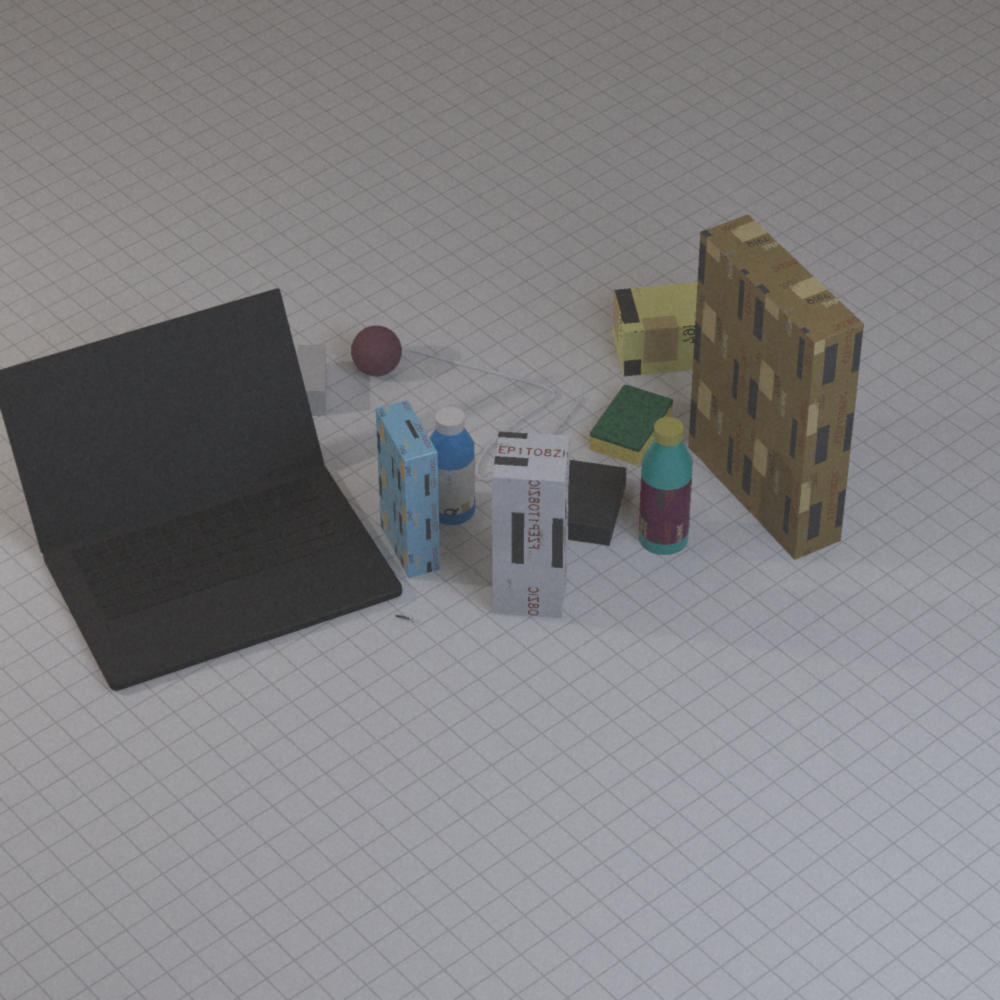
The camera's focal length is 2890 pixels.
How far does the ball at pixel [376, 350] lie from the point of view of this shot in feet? 10.5 ft
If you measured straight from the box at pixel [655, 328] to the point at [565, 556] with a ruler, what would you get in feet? 1.2 ft
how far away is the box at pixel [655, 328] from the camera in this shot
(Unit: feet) 10.5 ft
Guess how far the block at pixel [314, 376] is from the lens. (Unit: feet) 10.4 ft
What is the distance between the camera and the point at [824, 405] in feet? 9.4 ft
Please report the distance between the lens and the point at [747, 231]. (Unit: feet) 9.6 ft
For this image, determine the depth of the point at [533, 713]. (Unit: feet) 9.4 ft
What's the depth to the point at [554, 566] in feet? 9.5 ft
